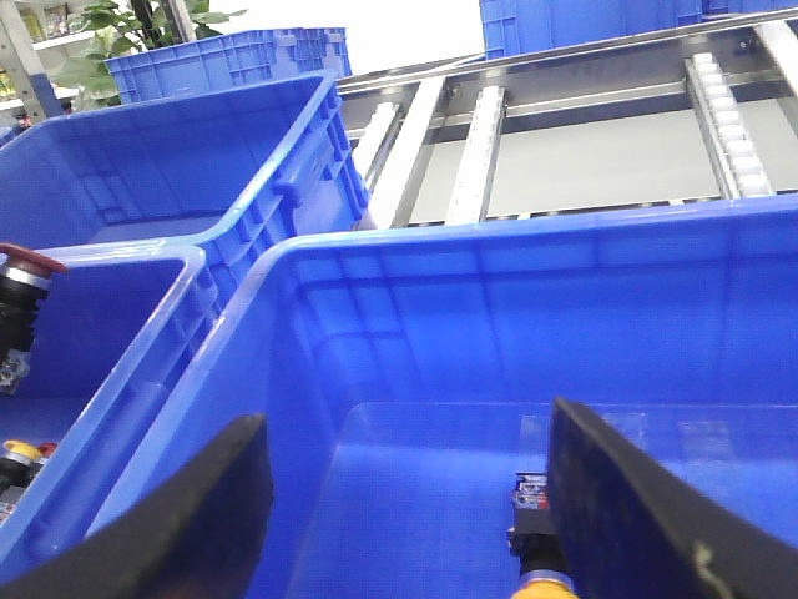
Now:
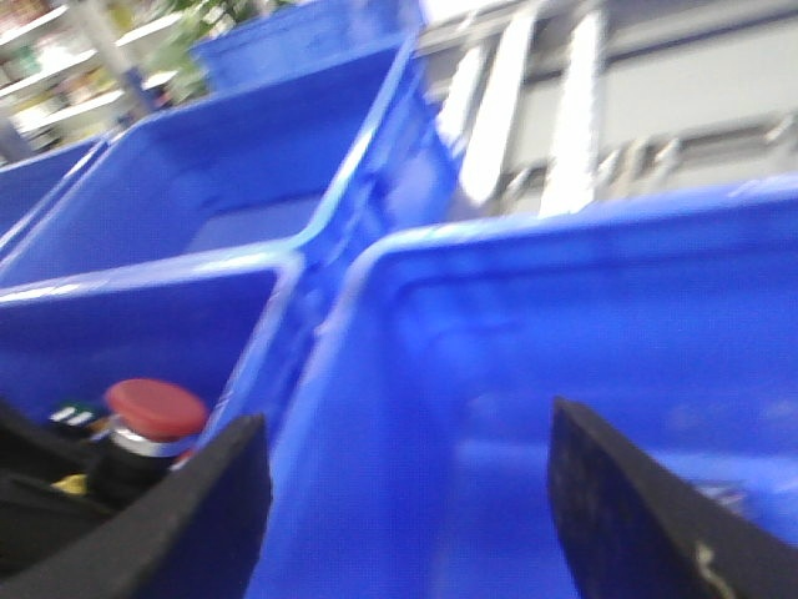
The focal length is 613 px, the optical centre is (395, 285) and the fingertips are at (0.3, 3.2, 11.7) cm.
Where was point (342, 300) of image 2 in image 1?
[242, 287]
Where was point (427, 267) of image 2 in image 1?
[327, 268]
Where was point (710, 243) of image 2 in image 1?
[560, 262]
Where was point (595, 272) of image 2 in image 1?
[471, 283]
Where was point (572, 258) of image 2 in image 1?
[454, 268]
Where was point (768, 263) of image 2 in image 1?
[605, 284]
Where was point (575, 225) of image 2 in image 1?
[459, 235]
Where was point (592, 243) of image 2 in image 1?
[471, 255]
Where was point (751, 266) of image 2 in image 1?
[591, 285]
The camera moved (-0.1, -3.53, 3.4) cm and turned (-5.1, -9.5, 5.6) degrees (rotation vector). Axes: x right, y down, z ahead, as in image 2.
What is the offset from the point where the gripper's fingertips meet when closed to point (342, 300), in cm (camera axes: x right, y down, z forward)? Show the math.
In image 1: (242, 287)
Lens distortion: small
With the camera's turn undone = (242, 287) rotated by (5.1, 9.5, -5.6) degrees = (345, 243)
Parallax in y = 243 − 300 = -57 px
Pixels from centre = 243 − 285 = -42 px
Depth = (focal length × move down − pixels from centre × move ahead) / parallax = (613 × (-3.53) − (-42) × 3.4) / (-57) = (-2163.89 − (-142.8)) / (-57) = -2021.09 / (-57) = 35.5 cm
Right of the camera = (x − centre x) × depth / focal length = (342 − 395) × 35.5 / 613 = -3.1 cm
Down from the camera = (y − centre y) × depth / focal length = (300 − 285) × 35.5 / 613 = 0.9 cm
From the fingertips = (right, down, depth) − fingertips = (-3.1, 0.9, 35.5) − (0.3, 3.2, 11.7) = (-3.4, -2.3, 23.8) cm
Is that point where the fingertips would close? no
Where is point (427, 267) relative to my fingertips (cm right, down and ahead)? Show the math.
In image 1: (327, 268)
Lens distortion: small
With the camera's turn undone = (327, 268) rotated by (5.1, 9.5, -5.6) degrees = (425, 215)
Parallax in y = 215 − 267 = -52 px
Pixels from centre = 215 − 285 = -70 px
Depth = (focal length × move down − pixels from centre × move ahead) / parallax = (613 × (-3.53) − (-70) × 3.4) / (-52) = (-2163.89 − (-238)) / (-52) = -1925.89 / (-52) = 37.0 cm
Right of the camera = (x − centre x) × depth / focal length = (427 − 395) × 37.0 / 613 = 1.9 cm
Down from the camera = (y − centre y) × depth / focal length = (267 − 285) × 37.0 / 613 = -1.1 cm
From the fingertips = (right, down, depth) − fingertips = (1.9, -1.1, 37.0) − (0.3, 3.2, 11.7) = (1.6, -4.3, 25.3) cm
Is that point where the fingertips would close? no
